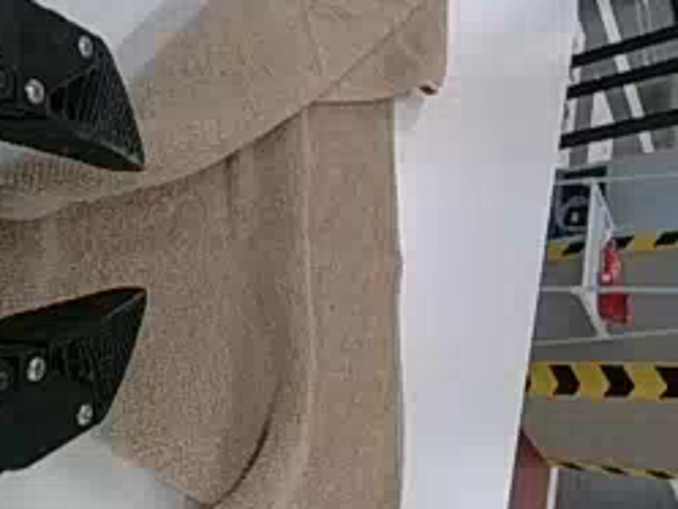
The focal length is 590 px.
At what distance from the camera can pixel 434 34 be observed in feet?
1.565

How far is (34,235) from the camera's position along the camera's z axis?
227 mm

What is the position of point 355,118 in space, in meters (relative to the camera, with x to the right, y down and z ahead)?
(0.011, -0.094, 0.401)

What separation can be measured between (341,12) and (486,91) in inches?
11.42

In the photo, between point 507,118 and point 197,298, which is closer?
point 197,298

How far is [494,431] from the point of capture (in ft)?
1.752

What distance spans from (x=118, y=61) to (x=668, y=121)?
2324mm

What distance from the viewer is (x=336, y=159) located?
0.380m

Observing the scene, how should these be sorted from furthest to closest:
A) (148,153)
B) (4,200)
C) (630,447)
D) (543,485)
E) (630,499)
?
(630,499) > (543,485) > (630,447) > (148,153) > (4,200)

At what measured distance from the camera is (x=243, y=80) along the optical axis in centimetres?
30.8

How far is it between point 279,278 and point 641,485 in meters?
4.954

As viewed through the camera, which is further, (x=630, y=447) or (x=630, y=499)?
(x=630, y=499)

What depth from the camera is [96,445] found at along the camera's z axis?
242mm

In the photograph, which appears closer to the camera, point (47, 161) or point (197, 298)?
point (47, 161)

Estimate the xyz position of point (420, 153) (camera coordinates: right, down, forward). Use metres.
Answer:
(0.068, -0.085, 0.490)

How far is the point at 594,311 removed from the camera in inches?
81.85

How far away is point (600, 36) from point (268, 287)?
5.804 meters

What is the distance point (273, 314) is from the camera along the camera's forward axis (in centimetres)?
30.1

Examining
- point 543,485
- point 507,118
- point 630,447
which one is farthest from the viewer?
point 543,485

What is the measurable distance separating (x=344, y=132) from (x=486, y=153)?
0.261m

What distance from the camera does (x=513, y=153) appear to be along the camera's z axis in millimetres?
665

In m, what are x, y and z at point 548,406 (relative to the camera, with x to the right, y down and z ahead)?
(0.849, 0.615, 2.401)

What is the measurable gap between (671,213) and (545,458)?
49.66 inches
